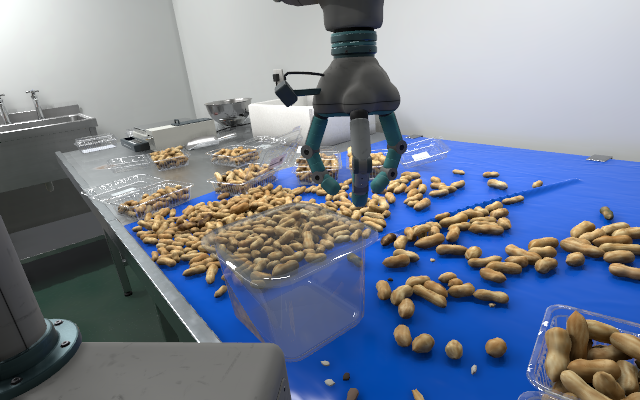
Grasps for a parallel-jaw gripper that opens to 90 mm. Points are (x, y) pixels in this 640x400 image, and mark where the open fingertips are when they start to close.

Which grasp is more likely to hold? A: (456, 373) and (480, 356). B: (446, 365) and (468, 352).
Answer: B

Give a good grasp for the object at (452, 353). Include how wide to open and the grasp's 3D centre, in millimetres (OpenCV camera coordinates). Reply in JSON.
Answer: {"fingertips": [[442, 364], [465, 346]], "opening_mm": 36, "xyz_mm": [138, 159, 397]}

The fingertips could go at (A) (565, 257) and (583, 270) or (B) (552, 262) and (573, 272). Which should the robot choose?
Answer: A

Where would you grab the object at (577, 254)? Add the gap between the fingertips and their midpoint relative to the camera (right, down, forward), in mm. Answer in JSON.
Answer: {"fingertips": [[564, 258], [585, 270]], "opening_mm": 35, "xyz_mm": [348, 88, 529]}

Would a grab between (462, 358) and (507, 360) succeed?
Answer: No

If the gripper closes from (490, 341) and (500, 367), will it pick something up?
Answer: Yes

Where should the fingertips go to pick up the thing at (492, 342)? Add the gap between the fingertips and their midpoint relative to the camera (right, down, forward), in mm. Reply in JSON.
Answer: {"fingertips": [[471, 356], [519, 350]], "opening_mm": 50, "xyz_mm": [179, 156, 393]}

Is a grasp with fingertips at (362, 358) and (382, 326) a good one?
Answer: No

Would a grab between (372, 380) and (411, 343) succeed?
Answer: No

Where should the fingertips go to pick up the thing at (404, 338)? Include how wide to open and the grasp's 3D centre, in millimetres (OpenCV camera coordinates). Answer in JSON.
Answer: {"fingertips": [[392, 327], [431, 364]], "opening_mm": 66, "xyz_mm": [97, 156, 416]}

